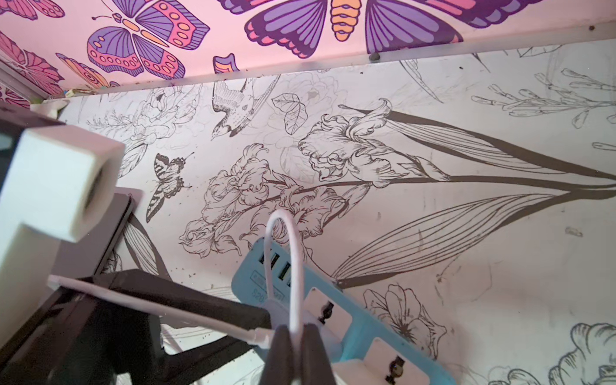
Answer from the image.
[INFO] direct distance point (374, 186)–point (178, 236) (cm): 21.4
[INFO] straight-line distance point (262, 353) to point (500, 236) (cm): 17.5
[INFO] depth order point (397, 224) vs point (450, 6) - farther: point (450, 6)
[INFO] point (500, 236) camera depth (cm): 21.2
